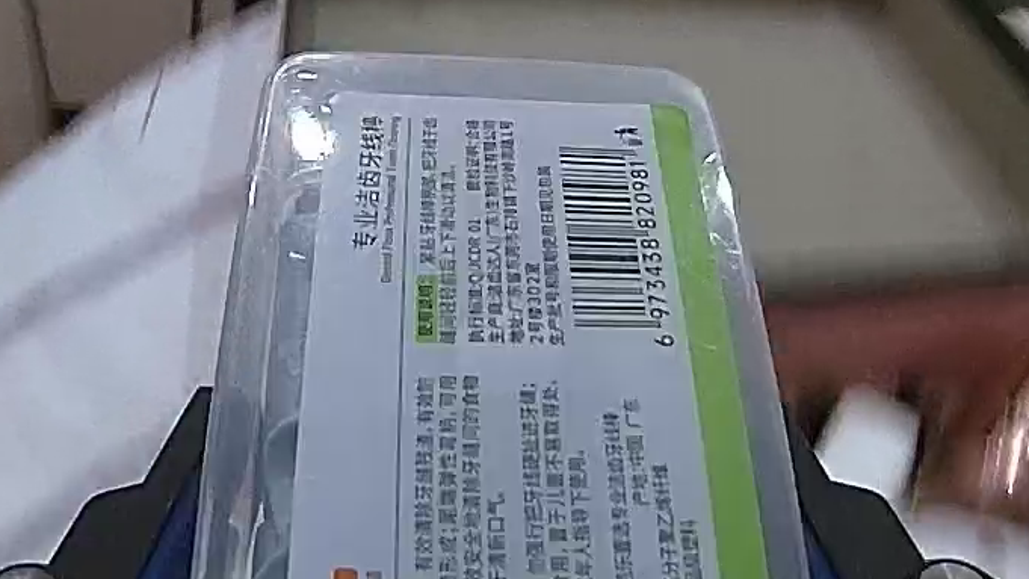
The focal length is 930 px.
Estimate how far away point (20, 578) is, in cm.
7.2
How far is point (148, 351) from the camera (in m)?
0.24
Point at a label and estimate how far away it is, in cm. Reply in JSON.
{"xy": [528, 489], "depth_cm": 8.5}
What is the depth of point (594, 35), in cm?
38.2
